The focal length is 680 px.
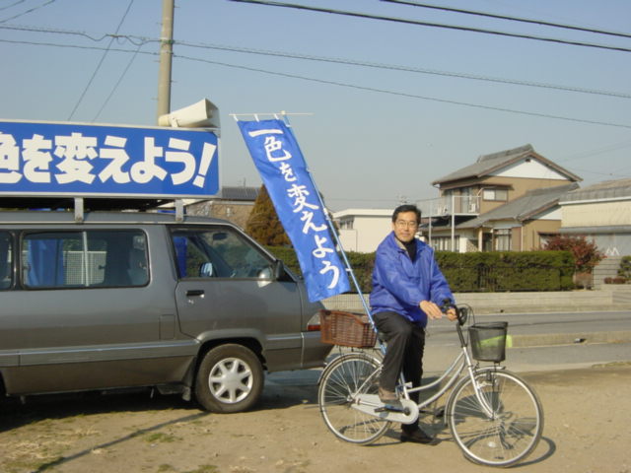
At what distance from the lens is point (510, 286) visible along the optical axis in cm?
2584

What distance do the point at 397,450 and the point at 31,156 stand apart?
416cm

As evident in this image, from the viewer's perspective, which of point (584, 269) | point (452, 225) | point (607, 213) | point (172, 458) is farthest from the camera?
point (452, 225)

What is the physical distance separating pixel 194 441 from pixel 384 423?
1.55 metres

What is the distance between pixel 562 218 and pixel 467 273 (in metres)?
16.3

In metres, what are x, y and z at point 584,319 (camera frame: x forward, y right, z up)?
(19.39, 7.67, -2.38)

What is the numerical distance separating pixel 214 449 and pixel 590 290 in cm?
2508

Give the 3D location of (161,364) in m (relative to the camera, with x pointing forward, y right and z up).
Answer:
(6.31, -1.43, -1.19)

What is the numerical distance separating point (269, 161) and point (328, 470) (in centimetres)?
292

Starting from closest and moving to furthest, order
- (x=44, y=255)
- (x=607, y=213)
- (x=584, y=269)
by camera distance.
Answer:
1. (x=44, y=255)
2. (x=584, y=269)
3. (x=607, y=213)

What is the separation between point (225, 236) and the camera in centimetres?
696

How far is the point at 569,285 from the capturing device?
26.8 m

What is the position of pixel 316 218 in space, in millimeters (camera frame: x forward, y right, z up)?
(6301, 14, 169)

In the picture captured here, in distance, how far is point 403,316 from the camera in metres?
5.31

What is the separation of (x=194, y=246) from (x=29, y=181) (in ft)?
5.41

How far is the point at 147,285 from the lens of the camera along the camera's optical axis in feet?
20.9

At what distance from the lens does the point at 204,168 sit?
688cm

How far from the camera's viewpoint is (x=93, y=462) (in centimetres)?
502

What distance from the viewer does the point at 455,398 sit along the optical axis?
4.99 m

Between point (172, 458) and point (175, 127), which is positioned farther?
point (175, 127)

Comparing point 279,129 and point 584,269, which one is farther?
point 584,269

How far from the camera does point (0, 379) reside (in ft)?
19.3

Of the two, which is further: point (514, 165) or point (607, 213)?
point (514, 165)
